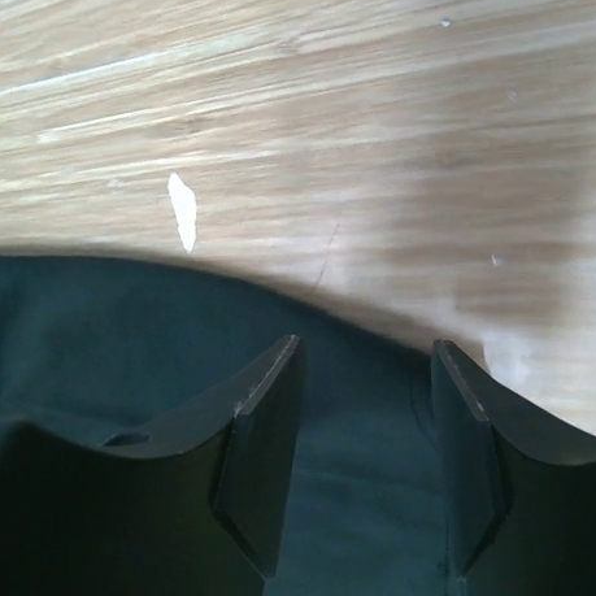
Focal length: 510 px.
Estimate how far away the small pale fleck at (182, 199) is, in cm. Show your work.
Actual span ~ 2.7 cm
Opposite edges: (177, 175), (194, 244)
Span in the image = sqrt((194 - 177)**2 + (244 - 175)**2) = 71 px
Depth = focal length * actual span / span in the image = 510 * 2.7 / 71 = 19.4 cm
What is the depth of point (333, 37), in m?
0.15
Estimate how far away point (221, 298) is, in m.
0.20
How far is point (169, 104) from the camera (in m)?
0.18
